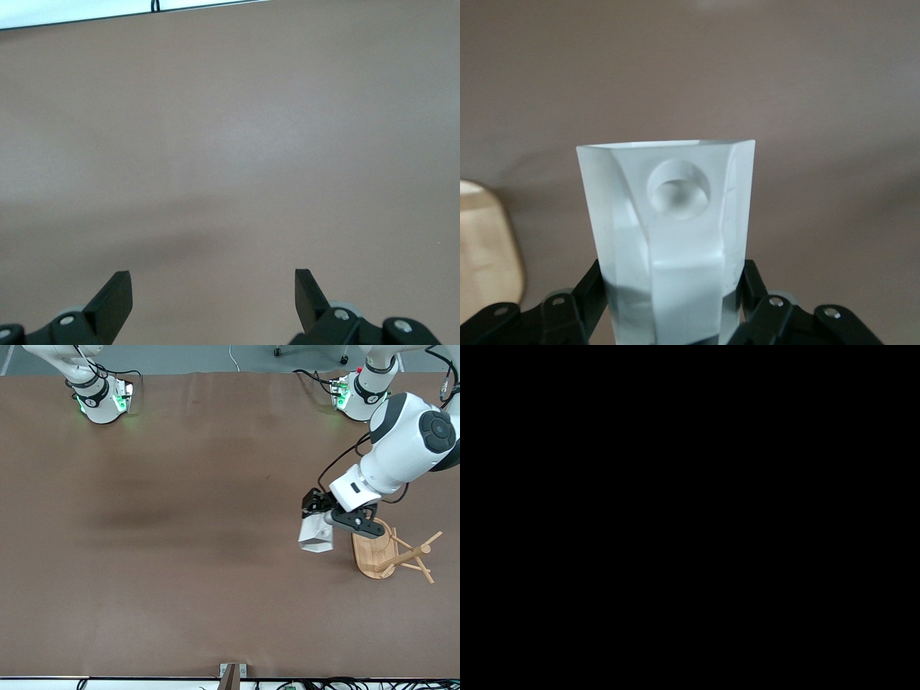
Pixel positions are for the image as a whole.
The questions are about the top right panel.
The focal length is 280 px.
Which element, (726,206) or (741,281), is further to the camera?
(741,281)

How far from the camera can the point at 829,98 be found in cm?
53.2

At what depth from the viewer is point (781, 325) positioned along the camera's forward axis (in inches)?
3.76

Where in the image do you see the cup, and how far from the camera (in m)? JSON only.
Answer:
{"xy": [676, 238], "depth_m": 0.112}

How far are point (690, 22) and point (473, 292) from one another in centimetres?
51.9

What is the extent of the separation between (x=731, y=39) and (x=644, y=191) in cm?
45.4

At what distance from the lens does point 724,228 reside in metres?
0.12

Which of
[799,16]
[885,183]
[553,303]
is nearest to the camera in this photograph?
[553,303]

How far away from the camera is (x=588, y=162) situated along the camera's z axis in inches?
4.59

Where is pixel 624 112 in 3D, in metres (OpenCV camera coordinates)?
(-0.107, -0.099, 0.438)

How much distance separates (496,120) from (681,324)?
414mm

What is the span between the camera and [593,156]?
0.370 ft

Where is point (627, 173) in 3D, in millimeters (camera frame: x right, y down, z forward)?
(-25, -1, 107)

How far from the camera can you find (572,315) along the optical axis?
0.331ft

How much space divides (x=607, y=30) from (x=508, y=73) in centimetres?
15.7

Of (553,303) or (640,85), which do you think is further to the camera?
(640,85)

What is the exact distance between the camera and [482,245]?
381 mm

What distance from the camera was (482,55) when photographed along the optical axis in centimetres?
38.9
